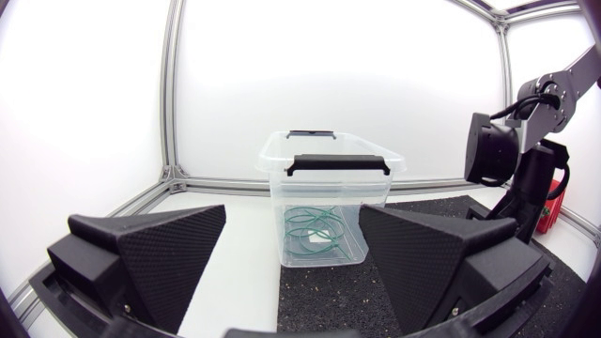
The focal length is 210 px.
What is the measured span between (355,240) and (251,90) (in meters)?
0.484

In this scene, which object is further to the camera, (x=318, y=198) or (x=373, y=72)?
(x=373, y=72)

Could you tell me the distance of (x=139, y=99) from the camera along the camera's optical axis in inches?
17.55

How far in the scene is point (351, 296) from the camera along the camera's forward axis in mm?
228

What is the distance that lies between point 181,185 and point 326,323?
0.562m

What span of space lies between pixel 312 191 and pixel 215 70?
505mm

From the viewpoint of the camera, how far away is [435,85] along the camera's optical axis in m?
0.578

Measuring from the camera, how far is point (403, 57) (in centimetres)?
56.4

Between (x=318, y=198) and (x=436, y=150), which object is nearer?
(x=318, y=198)

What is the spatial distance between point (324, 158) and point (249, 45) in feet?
1.603

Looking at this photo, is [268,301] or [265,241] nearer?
[268,301]

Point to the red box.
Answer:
(552, 212)

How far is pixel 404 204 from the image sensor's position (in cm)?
50.5

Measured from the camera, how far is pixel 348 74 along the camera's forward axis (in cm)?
57.9

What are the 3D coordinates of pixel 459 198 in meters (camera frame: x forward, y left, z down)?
(0.501, -0.525, 0.143)

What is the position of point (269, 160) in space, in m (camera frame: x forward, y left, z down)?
(0.234, 0.025, 0.008)

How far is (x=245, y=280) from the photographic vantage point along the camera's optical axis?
27.4cm

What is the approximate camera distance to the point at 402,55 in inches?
22.14
